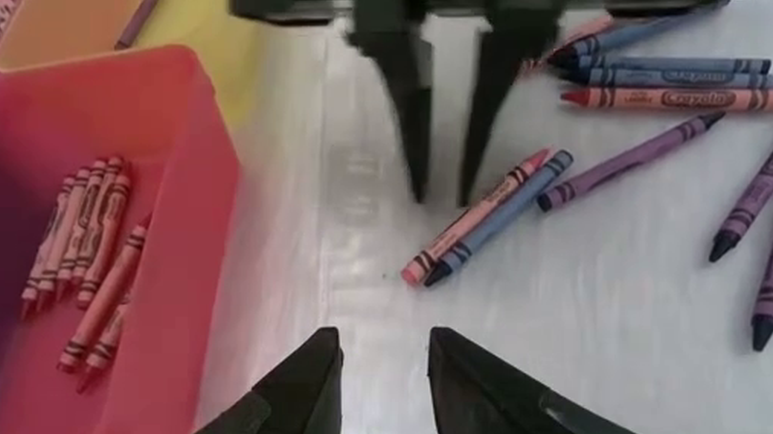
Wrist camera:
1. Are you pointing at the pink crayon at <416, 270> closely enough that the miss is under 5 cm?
Yes.
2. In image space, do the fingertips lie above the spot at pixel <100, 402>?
Yes.
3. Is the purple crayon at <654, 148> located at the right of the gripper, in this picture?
Yes.
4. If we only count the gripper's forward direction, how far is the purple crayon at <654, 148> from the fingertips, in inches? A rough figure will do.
5 in.
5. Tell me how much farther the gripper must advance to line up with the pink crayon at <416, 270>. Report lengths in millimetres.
109 mm.
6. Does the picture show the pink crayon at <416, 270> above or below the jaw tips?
Above.
